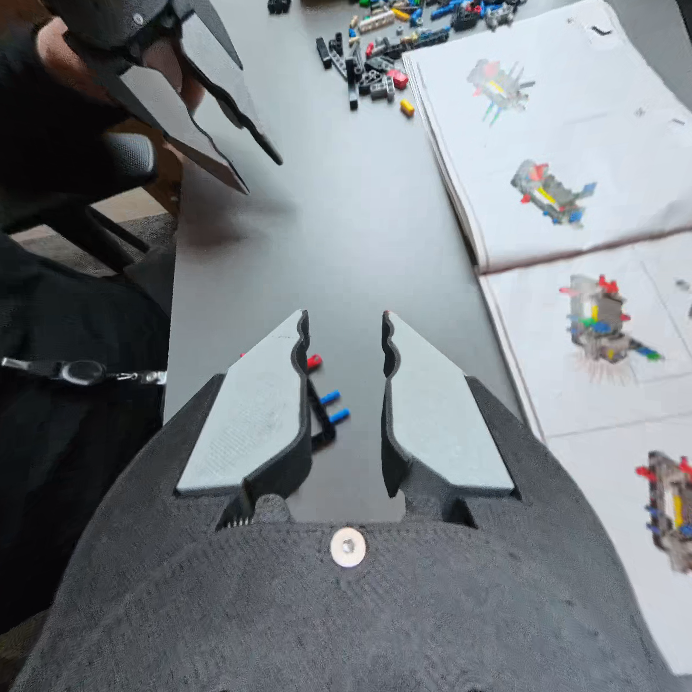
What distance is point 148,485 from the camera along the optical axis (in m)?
0.063

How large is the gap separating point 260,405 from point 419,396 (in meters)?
0.045

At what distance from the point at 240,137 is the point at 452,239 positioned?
25.1 cm

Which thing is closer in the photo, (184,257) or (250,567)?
(250,567)

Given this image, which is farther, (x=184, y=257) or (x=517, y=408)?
(x=184, y=257)

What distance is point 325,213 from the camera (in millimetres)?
279

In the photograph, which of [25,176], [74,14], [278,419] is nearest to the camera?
[278,419]

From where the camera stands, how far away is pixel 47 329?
26.7 cm

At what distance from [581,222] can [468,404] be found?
0.779 ft

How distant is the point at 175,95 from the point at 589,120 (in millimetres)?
336

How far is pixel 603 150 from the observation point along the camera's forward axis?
24.4 centimetres

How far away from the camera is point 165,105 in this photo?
0.212m

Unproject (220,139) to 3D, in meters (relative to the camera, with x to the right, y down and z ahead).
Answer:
(-0.137, -0.224, 0.321)

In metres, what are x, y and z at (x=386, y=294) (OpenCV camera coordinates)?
(0.034, -0.043, 0.251)

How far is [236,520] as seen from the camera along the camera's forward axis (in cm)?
6.3

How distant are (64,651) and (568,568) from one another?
78mm

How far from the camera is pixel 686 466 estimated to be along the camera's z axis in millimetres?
188

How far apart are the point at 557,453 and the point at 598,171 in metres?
0.226

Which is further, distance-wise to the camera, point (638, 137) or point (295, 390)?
point (638, 137)

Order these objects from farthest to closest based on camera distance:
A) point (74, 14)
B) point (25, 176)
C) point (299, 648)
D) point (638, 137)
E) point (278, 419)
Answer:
1. point (25, 176)
2. point (638, 137)
3. point (74, 14)
4. point (278, 419)
5. point (299, 648)

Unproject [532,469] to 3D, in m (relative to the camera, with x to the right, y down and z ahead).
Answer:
(0.042, 0.028, 0.067)

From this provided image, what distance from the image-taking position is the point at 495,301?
231 mm

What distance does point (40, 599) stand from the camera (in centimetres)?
27.6
